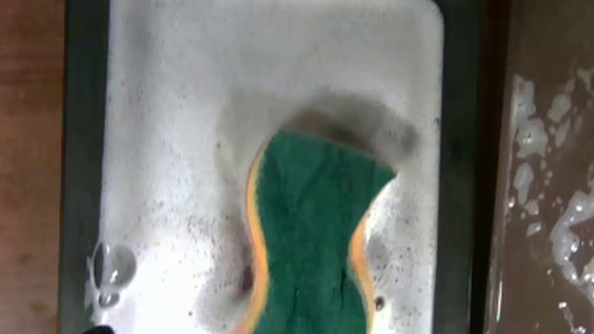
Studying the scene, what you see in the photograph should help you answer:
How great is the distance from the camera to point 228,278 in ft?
0.886

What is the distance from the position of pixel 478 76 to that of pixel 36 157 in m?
0.226

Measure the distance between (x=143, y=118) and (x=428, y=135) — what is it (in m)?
0.147

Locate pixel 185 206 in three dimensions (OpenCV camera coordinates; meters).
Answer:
(-0.054, 0.020, 0.269)

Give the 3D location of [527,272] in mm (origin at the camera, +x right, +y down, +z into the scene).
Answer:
(135, 62, 282)

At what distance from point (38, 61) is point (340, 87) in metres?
0.148

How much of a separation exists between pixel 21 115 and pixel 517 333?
0.288m

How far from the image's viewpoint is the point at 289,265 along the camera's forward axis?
0.808 ft

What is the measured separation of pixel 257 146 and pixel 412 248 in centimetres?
9.9

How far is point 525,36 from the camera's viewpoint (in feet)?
0.928

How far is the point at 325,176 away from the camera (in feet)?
0.818

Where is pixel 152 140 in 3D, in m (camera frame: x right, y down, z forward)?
(-0.070, -0.013, 0.269)

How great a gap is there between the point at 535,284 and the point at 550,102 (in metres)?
0.109

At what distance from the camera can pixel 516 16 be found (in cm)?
27.8

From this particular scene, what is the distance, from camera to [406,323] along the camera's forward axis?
0.893ft

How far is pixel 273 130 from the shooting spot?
27.1cm

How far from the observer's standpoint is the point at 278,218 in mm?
247

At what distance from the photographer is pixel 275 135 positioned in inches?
10.68
